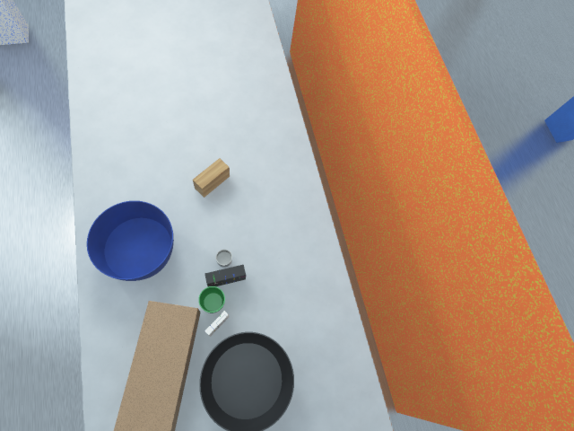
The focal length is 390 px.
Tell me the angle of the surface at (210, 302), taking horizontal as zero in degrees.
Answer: Approximately 1°.
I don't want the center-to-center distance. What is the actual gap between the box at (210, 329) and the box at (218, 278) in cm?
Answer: Approximately 5.9 cm.
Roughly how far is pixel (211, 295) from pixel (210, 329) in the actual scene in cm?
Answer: Approximately 8.0 cm.
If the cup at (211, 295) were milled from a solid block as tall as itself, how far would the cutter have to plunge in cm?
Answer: Approximately 3.6 cm.
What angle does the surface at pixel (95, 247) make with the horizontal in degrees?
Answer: Approximately 80°.
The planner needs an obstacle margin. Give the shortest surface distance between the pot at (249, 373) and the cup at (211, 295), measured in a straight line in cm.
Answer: Approximately 5.8 cm.
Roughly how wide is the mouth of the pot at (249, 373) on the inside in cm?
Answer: Approximately 16.7 cm.
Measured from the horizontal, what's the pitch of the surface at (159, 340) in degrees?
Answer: Approximately 0°.
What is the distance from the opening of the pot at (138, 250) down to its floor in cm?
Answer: Approximately 6.5 cm.
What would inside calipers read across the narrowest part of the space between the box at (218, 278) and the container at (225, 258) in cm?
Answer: Approximately 1.4 cm.
